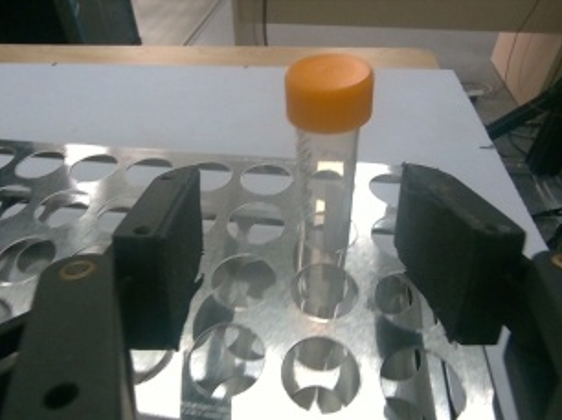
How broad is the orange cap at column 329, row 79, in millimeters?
approx. 20 millimeters

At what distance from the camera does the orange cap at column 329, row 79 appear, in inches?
approx. 3.6 inches

